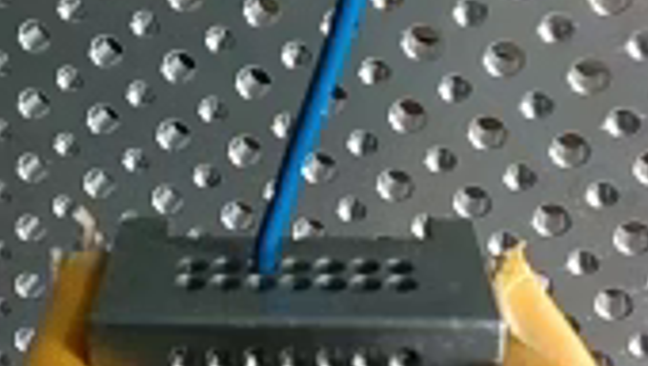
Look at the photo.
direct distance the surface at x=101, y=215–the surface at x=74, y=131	3 cm.
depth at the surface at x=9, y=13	30 cm.
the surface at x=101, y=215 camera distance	32 cm.
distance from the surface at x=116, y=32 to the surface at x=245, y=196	6 cm.
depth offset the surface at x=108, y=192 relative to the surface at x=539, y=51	5 cm.
